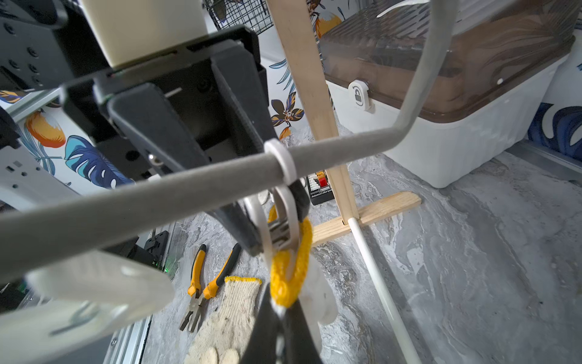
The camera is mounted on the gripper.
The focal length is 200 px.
**Question:** the depth at the spot at (x=107, y=48)?
**Answer:** ~10.3cm

**Question:** From this vantage point, how far off is the spot at (x=277, y=345)?
**Answer:** ~6.5cm

**Question:** I'm trying to figure out if the spot at (x=376, y=267) or the spot at (x=421, y=195) is closer to the camera. Which?
**Answer:** the spot at (x=376, y=267)

**Question:** Which has the larger depth value, the spot at (x=473, y=190) or the spot at (x=91, y=173)?
**Answer:** the spot at (x=91, y=173)

**Question:** Q: distance between the spot at (x=473, y=190) and the spot at (x=277, y=345)?
**Answer:** ~39.1cm

**Question:** How far is the spot at (x=203, y=82) from me, looking through this camera?
**Answer:** ~11.3cm

**Question:** Measure how far the spot at (x=376, y=267) and the spot at (x=107, y=48) are from each other.
**Answer:** ~34.5cm

**Question:** Measure the straight-line distance from the spot at (x=91, y=173) to the spot at (x=203, y=82).
**Answer:** ~76.8cm

